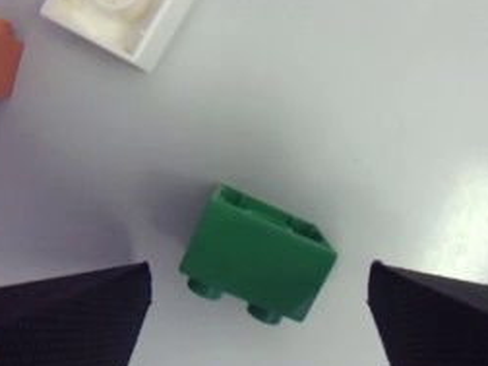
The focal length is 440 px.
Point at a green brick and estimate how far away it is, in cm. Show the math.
Pixel: (258, 258)
Edge pixels: (194, 231), (319, 287)
Span in the image = sqrt((319 - 194)**2 + (287 - 231)**2) = 137 px
Real span ~ 3.1 cm
Distance = focal length * real span / span in the image = 440 * 3.1 / 137 = 10.0 cm
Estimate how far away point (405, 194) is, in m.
0.129
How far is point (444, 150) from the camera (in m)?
0.128
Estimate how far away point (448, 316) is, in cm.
7.0
